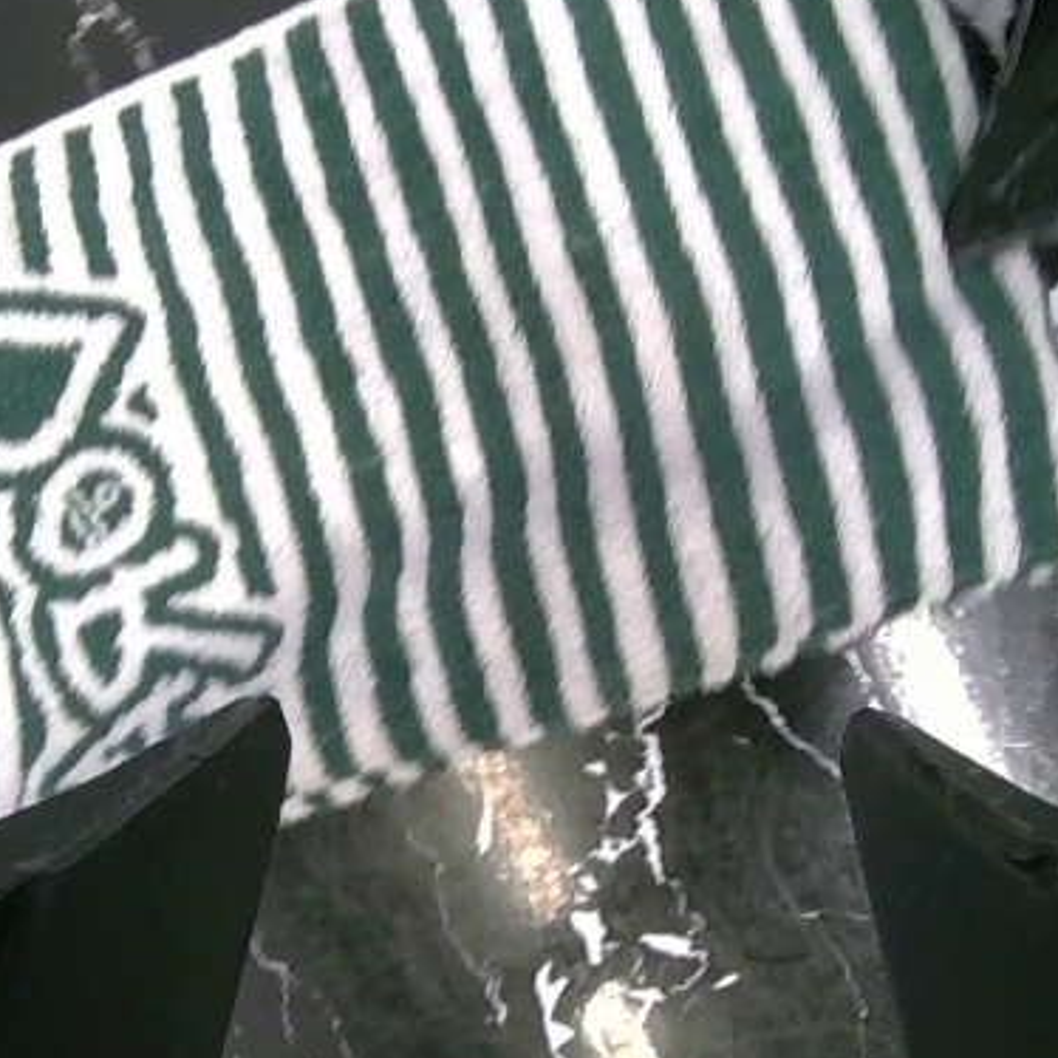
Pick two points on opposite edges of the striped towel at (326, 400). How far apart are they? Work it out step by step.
Actual span ≈ 18.9 cm
Edge pixels: (210, 52), (446, 758)
Apparent span = √((446 - 210)² + (758 - 52)²) = 744 px
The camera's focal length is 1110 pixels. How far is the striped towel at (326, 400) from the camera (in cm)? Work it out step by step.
Depth = focal length · actual span / apparent span = 1110 · 18.9 / 744 = 28.2 cm
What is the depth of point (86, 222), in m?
0.283
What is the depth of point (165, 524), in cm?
27.6
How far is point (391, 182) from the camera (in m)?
0.272
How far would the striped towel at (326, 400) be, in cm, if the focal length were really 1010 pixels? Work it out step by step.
Depth = focal length · actual span / apparent span = 1010 · 18.9 / 744 = 25.7 cm
